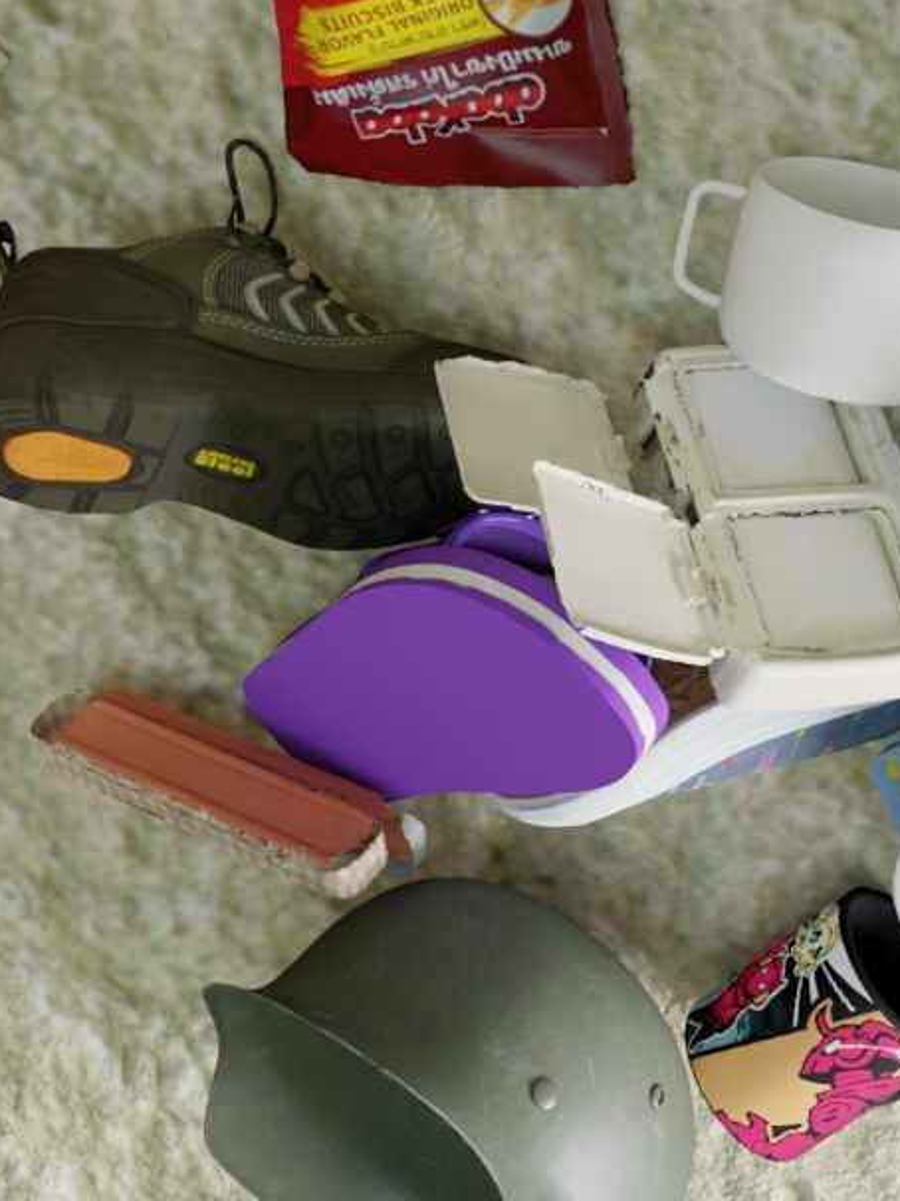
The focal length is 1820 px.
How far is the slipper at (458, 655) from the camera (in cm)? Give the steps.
Opposite edges: (244, 696), (664, 696)
Real span across the line of sight ≈ 17.1 cm
Span in the image = 664 − 244 = 420 px
Distance from the camera = focal length × real span ÷ span in the image = 1820 × 17.1 ÷ 420 = 74.1 cm
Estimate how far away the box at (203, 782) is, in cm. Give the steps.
Opposite edges: (46, 707), (408, 869)
Real span across the line of sight ≈ 17.4 cm
Span in the image = √((408 − 46)² + (869 − 707)²) = 397 px
Distance from the camera = focal length × real span ÷ span in the image = 1820 × 17.4 ÷ 397 = 79.8 cm
